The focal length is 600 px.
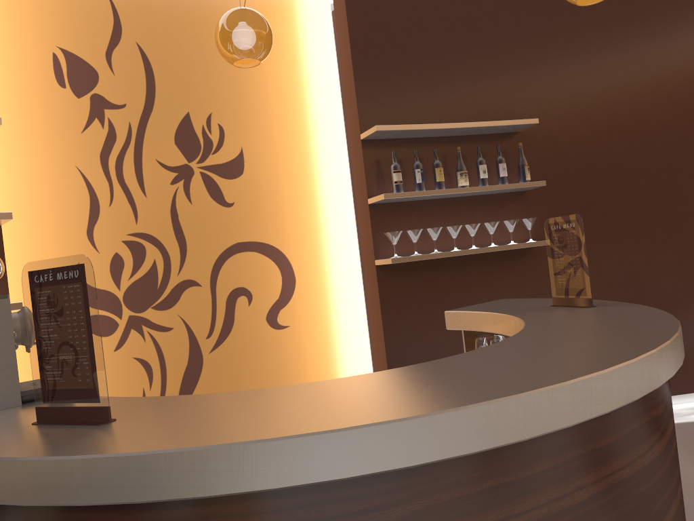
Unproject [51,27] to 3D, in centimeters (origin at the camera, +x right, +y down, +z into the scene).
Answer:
(-191, -150, 388)

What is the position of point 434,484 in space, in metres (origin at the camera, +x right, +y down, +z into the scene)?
(0.18, 0.47, 1.25)

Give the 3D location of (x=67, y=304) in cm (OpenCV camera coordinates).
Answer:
(-70, 11, 150)

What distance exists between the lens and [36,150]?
3795mm

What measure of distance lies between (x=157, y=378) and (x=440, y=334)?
6.49ft

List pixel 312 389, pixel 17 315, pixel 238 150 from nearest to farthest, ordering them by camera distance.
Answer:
1. pixel 312 389
2. pixel 17 315
3. pixel 238 150

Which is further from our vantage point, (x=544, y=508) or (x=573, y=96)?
(x=573, y=96)

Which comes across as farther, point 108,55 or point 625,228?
point 625,228

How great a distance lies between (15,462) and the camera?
1229 mm

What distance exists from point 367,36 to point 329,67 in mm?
791

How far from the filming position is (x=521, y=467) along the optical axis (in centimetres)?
133

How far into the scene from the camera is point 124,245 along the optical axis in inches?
159

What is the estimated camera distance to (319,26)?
16.0ft

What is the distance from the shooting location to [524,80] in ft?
14.9

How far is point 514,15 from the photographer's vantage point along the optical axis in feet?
14.9

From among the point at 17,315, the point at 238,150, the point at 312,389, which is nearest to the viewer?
the point at 312,389

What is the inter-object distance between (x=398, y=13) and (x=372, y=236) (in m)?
1.61

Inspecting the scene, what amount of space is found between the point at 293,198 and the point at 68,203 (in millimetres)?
1595

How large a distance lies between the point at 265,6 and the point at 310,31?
0.41m

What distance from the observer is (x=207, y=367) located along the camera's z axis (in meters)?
4.26

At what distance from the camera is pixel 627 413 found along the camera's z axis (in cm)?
154

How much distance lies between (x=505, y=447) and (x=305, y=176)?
3.65m
